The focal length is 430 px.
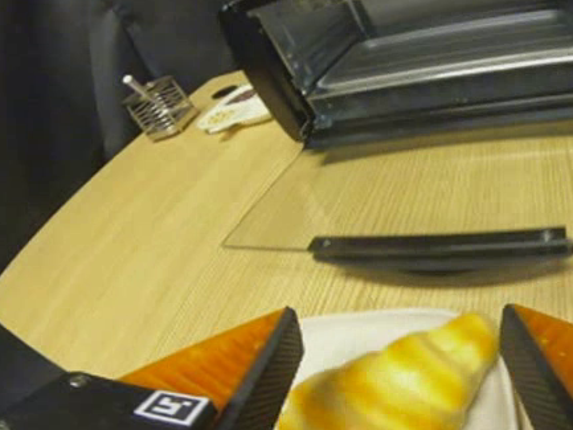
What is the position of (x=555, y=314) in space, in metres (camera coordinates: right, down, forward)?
(0.139, 0.067, 0.196)

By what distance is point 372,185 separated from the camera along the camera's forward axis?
14.13 inches

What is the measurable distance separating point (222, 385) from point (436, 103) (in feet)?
1.075

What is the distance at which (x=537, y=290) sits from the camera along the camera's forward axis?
0.699 feet

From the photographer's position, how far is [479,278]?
9.47 inches

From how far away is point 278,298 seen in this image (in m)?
0.315

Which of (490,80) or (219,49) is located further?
(219,49)

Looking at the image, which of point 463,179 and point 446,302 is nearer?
point 446,302

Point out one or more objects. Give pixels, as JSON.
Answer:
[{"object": "wire rack", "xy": [158, 105]}, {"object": "toaster oven", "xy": [469, 31]}]

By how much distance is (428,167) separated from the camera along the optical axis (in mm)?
347

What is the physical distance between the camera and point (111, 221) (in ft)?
1.863

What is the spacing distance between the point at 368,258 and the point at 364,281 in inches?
1.71

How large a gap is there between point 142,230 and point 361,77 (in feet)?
1.050

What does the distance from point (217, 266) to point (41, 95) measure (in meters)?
0.926

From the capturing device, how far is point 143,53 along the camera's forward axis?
3.868 ft

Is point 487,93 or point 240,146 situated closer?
point 487,93

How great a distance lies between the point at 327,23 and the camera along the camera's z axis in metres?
0.439

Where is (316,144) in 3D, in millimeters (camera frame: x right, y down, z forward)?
(28, -77, 414)
